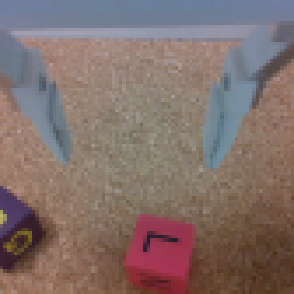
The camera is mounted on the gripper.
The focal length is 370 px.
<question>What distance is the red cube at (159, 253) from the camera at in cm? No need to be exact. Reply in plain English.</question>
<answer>Estimated at 21 cm.</answer>
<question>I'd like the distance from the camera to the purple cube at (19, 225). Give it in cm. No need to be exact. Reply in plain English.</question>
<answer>Around 23 cm.</answer>
